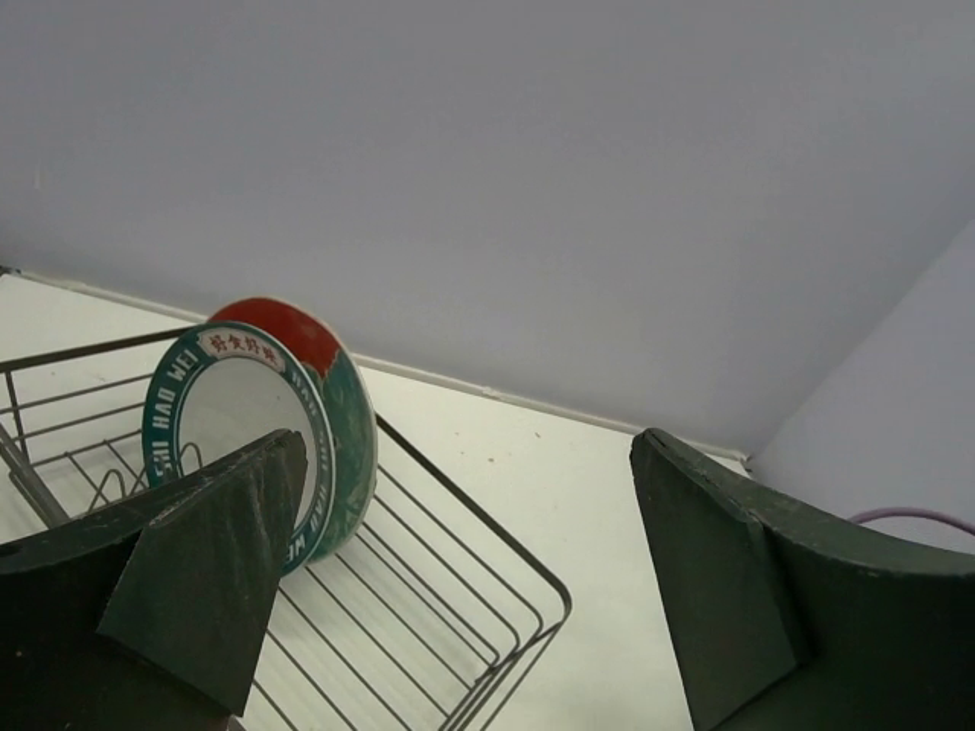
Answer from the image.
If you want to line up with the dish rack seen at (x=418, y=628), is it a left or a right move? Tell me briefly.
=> left
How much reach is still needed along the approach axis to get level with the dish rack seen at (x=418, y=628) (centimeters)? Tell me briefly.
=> Still 7.2 cm.
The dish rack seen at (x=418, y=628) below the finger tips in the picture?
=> Yes.
